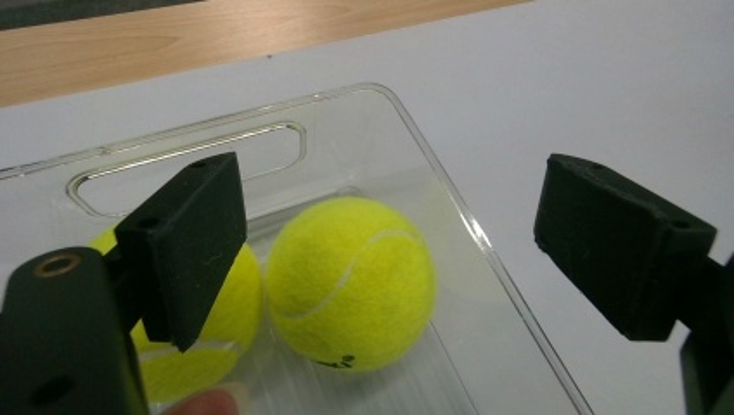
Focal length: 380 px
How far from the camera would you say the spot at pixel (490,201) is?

22.2cm

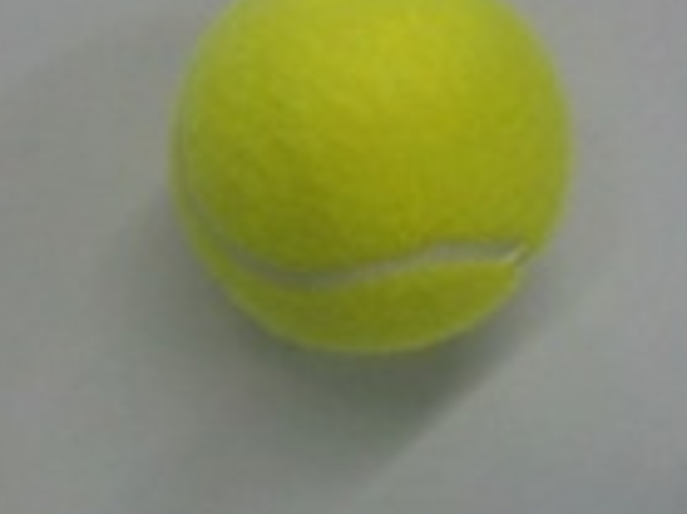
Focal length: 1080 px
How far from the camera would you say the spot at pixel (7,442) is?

19.1cm

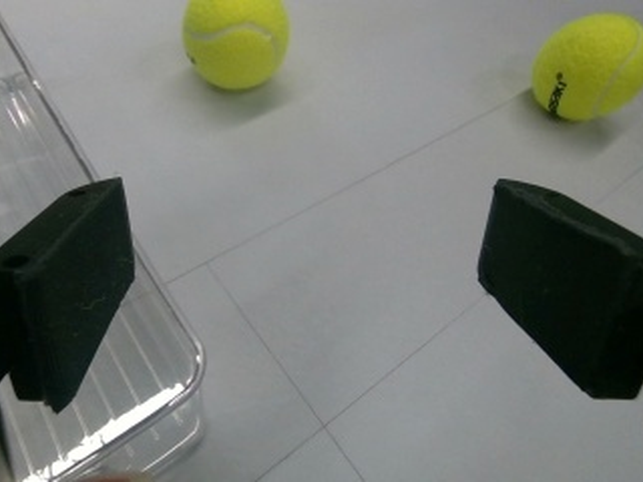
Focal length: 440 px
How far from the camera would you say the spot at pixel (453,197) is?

26.5cm

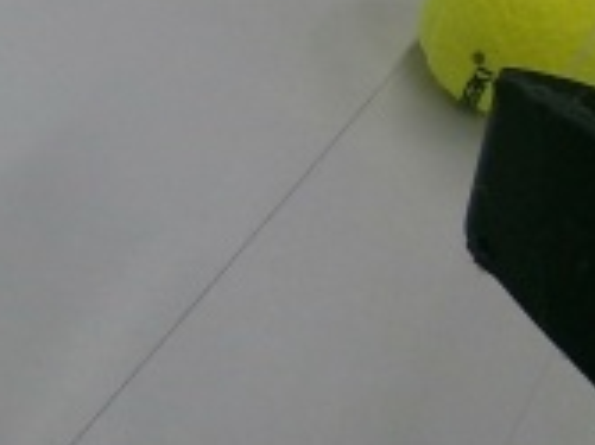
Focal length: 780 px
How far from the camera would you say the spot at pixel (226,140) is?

25.8cm

